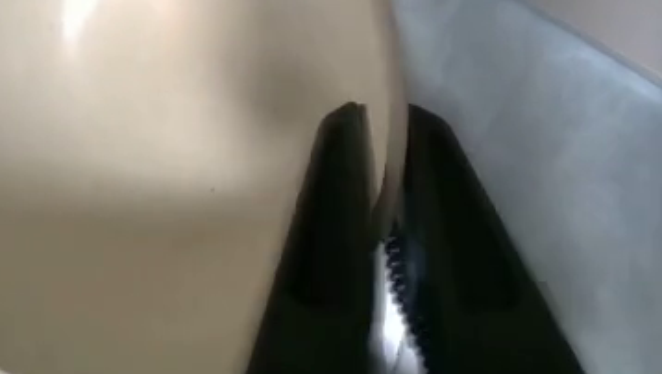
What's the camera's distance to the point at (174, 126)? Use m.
0.186 metres
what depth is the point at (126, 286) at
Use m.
0.176 metres
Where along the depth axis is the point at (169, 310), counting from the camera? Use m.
0.170 metres
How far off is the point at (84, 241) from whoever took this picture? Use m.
0.181 metres
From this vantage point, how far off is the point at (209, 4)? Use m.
0.173 metres
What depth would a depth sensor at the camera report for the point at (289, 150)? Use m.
0.176 metres
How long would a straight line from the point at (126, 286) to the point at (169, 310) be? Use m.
0.016 metres
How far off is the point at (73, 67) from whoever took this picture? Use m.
0.183 metres
